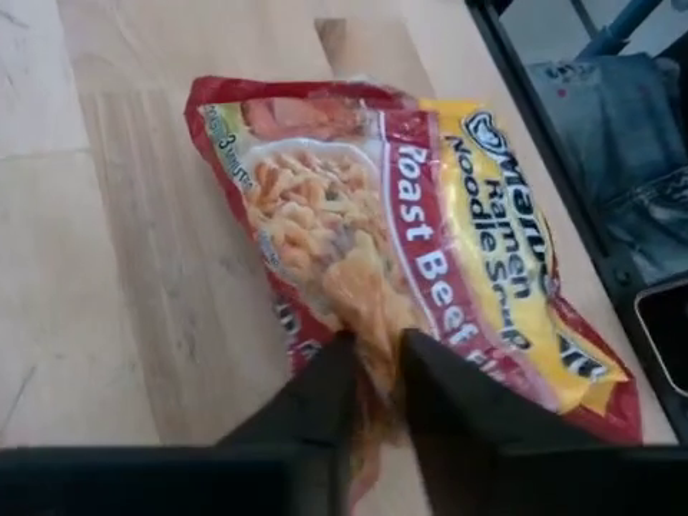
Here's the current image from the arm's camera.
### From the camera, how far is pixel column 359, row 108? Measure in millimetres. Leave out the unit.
134

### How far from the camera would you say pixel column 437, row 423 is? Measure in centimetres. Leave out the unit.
7.7

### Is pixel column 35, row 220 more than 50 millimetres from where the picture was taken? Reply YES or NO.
YES.

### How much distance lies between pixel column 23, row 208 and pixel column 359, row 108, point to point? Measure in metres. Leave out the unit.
0.097

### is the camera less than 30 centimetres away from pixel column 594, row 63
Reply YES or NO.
NO.

